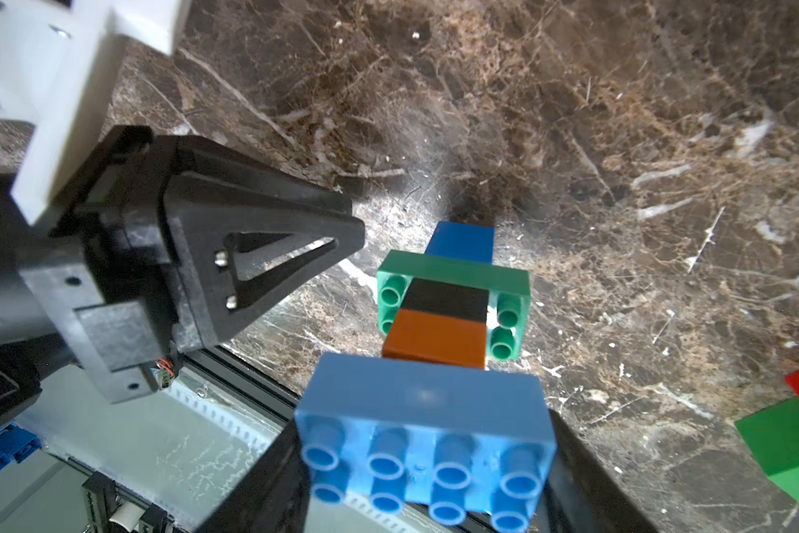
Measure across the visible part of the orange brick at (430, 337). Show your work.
True size ≈ 3.1 cm
Edge pixels: (389, 332), (485, 344)
Size in pixels = √((485 - 389)² + (344 - 332)²) = 97 px
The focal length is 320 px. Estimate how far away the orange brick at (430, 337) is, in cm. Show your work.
Depth = focal length × true size / size in pixels = 320 × 3.1 / 97 = 10.2 cm
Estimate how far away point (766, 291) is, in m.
0.16
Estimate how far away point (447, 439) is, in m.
0.08
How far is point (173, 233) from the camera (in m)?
0.11
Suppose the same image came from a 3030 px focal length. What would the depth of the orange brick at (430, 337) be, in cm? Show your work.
Depth = focal length × true size / size in pixels = 3030 × 3.1 / 97 = 96.8 cm
